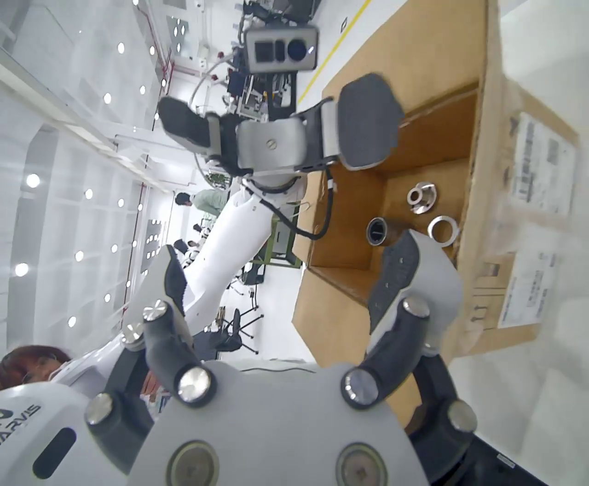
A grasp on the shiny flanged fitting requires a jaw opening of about 5 centimeters.
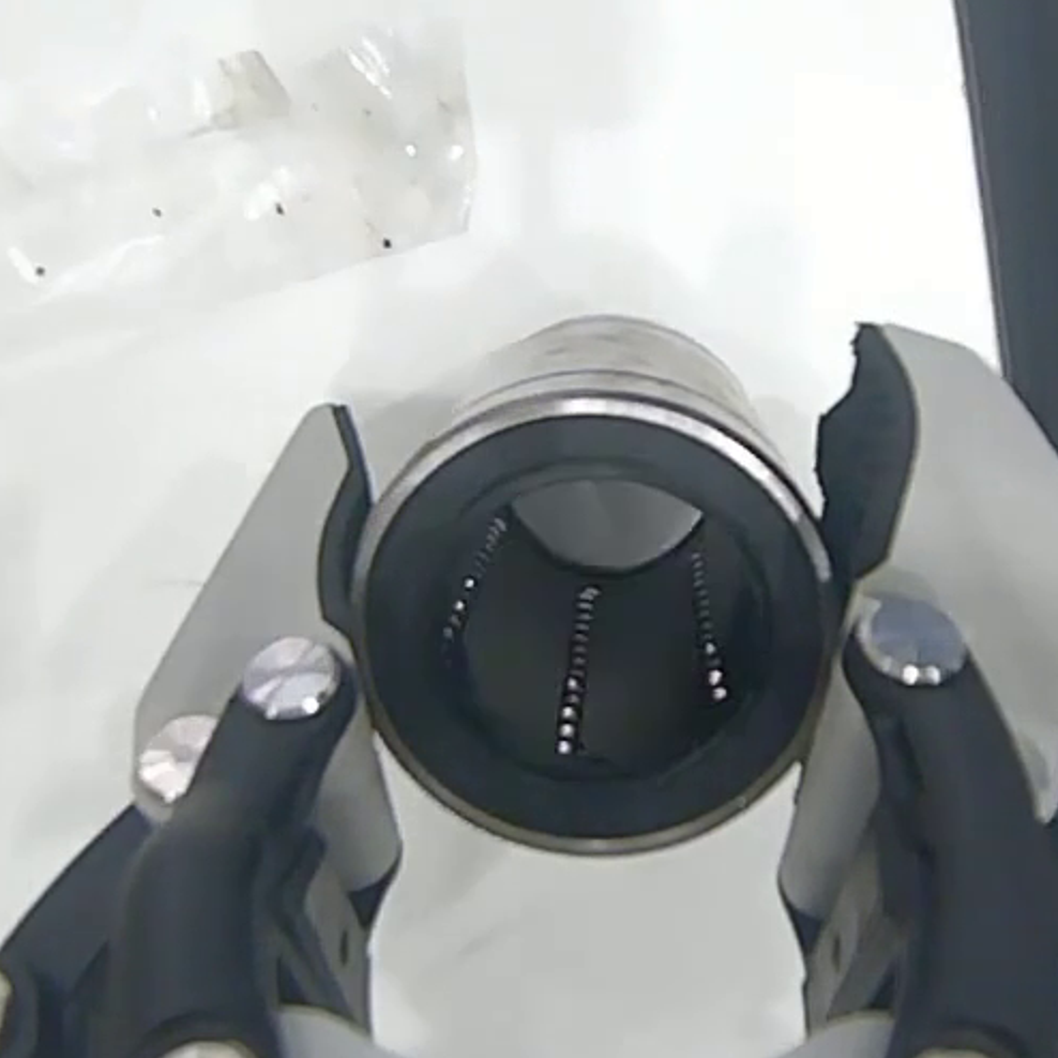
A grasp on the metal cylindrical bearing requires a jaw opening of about 5 centimeters.
